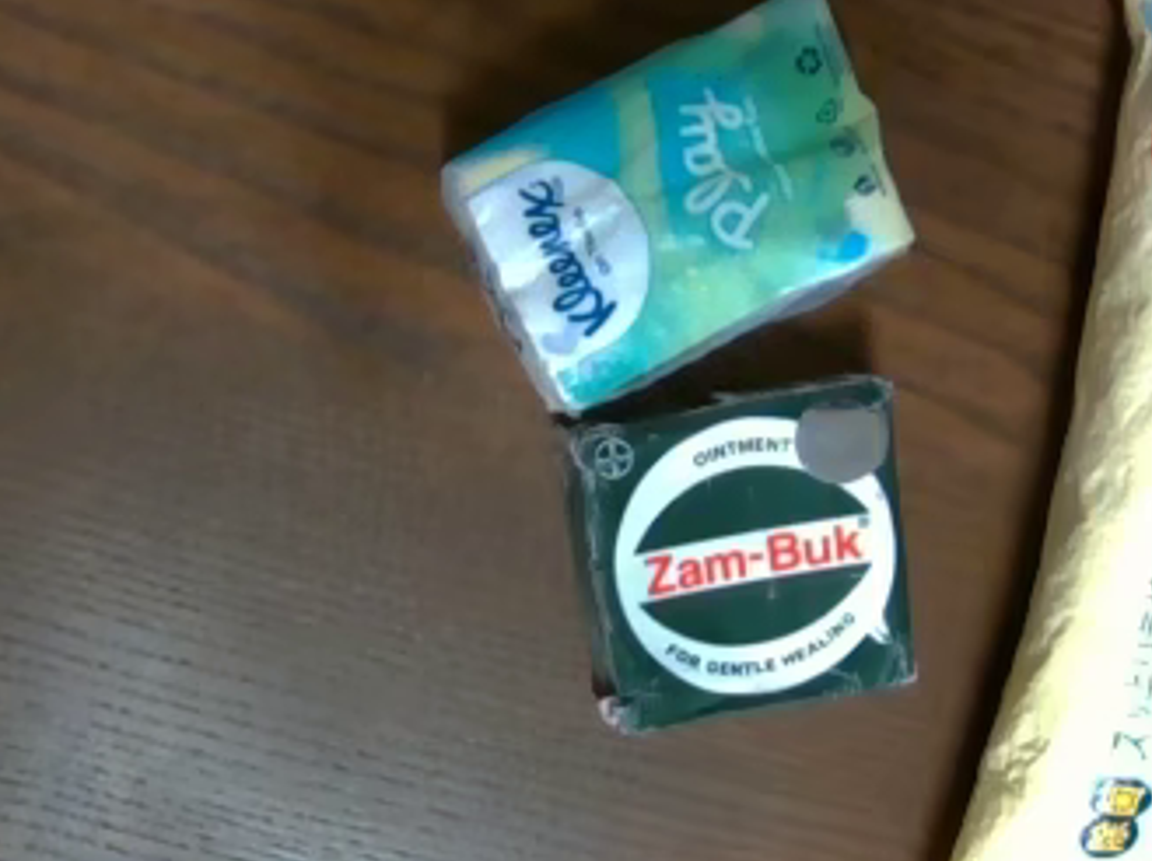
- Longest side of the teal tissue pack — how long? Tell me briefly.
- 76 mm.
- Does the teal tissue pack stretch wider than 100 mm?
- no
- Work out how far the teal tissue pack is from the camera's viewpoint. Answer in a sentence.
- The depth is 203 mm.
